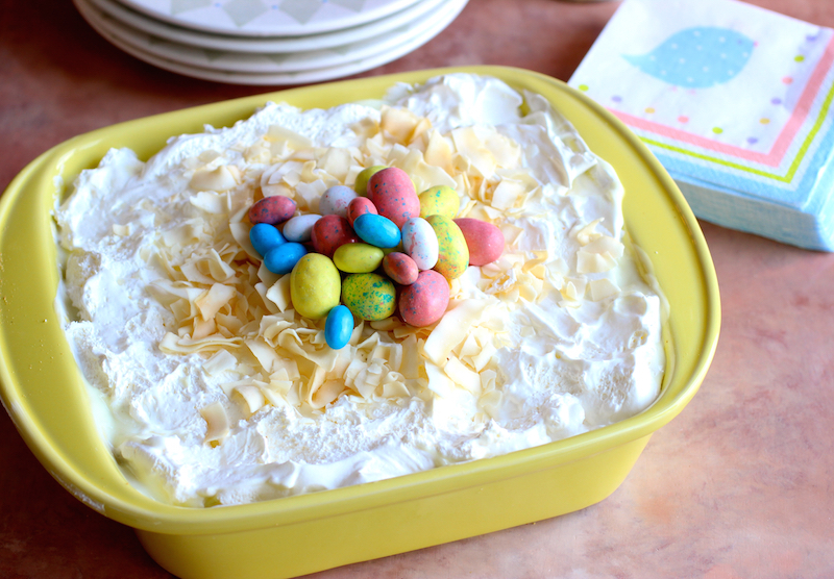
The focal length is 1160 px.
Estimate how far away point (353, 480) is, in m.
0.44
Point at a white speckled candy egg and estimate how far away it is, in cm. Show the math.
Pixel: (420, 243)
Endpoints: (412, 218), (428, 269)
Size in the image = sqrt((428 - 412)**2 + (269 - 218)**2) = 53 px
True size ~ 2.2 cm
Distance = focal length * true size / size in the image = 1160 * 2.2 / 53 = 48.2 cm
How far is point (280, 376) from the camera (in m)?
0.47
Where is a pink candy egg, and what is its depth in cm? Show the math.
Pixel: (394, 195)
Endpoints: (378, 171), (410, 218)
Size in the image = sqrt((410 - 378)**2 + (218 - 171)**2) = 57 px
True size ~ 2.4 cm
Distance = focal length * true size / size in the image = 1160 * 2.4 / 57 = 48.8 cm
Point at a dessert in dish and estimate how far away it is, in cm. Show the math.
Pixel: (393, 378)
Endpoints: (68, 332), (639, 270)
Size in the image = sqrt((639 - 68)**2 + (332 - 270)**2) = 574 px
True size ~ 24.1 cm
Distance = focal length * true size / size in the image = 1160 * 24.1 / 574 = 48.7 cm
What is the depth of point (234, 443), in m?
0.46
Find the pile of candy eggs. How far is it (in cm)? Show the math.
Pixel: (371, 251)
Endpoints: (259, 253), (503, 245)
Size in the image = sqrt((503 - 259)**2 + (253 - 245)**2) = 244 px
True size ~ 10.1 cm
Distance = focal length * true size / size in the image = 1160 * 10.1 / 244 = 48.0 cm
